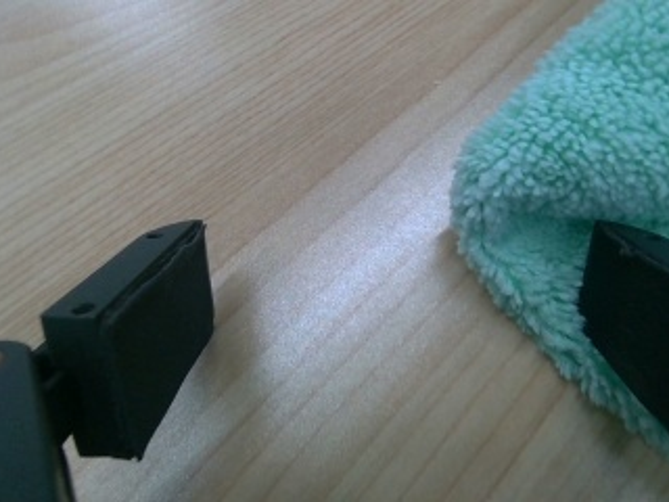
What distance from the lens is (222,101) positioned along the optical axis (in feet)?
0.429

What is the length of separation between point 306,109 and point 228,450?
0.088 meters

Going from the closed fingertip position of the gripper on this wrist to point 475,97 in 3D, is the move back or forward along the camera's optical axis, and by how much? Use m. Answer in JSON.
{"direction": "forward", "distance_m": 0.018}

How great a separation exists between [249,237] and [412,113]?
5.6 centimetres

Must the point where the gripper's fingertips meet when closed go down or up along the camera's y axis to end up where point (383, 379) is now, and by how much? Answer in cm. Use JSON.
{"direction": "down", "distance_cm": 3.3}

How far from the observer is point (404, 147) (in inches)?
4.73

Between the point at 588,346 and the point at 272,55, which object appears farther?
the point at 272,55

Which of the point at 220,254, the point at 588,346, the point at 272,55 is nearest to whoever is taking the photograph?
the point at 588,346

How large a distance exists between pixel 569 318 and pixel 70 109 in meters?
0.141

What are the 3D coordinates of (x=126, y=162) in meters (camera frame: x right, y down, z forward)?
(-0.055, -0.024, 0.126)

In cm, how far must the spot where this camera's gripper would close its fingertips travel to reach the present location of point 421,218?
1.1

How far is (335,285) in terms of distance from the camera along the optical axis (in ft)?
0.352

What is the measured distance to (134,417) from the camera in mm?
69

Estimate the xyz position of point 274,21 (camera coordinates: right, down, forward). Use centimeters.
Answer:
(-1.8, -7.0, 14.1)

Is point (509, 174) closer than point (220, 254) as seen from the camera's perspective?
Yes

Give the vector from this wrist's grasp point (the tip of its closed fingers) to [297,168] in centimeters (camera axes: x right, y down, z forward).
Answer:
(-2.2, -1.7, 1.3)

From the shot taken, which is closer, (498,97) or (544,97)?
(544,97)

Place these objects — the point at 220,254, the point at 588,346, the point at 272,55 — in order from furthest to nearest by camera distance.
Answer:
the point at 272,55 > the point at 220,254 > the point at 588,346

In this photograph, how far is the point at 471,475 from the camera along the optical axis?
0.090 m

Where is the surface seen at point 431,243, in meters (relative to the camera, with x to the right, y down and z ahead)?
(0.024, -0.002, 0.109)

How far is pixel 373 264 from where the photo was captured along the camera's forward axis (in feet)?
0.356

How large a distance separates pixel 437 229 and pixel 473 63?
0.179ft

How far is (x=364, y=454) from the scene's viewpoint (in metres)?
0.093

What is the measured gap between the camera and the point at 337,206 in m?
0.115

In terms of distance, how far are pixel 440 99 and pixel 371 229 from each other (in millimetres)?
44

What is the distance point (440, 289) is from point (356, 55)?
0.245 ft

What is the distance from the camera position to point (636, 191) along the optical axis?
0.275ft
